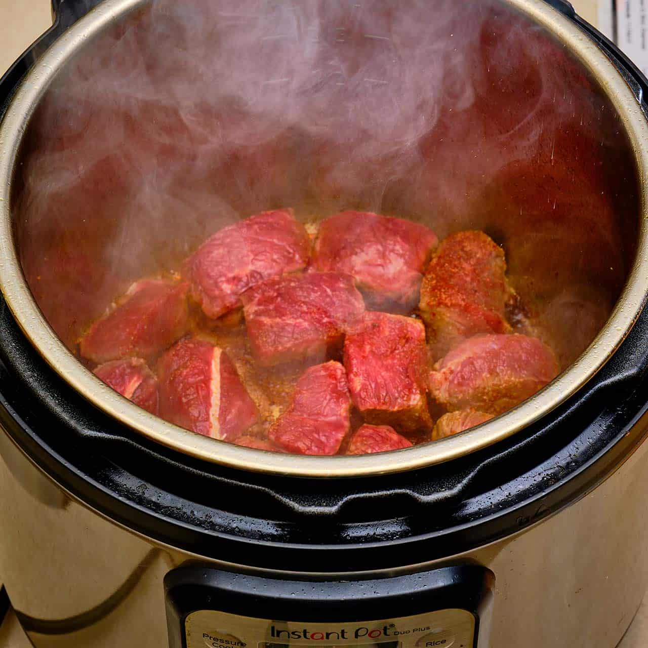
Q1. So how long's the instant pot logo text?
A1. 1.7 inches.

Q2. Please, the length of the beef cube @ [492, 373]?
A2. 2.2 inches.

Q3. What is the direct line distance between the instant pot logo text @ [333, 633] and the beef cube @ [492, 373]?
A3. 6.5 inches.

